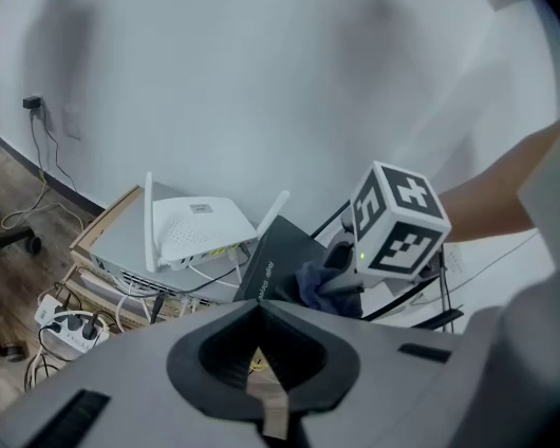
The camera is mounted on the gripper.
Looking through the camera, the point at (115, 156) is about 28.6 cm away.
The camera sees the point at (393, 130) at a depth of 29.7 cm.
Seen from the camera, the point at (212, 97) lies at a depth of 25.0 cm.
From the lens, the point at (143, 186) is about 35.4 cm away.
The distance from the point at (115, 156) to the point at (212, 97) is 33.4 cm.
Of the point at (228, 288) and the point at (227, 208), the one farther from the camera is the point at (227, 208).
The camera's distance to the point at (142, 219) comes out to 21.0 cm.
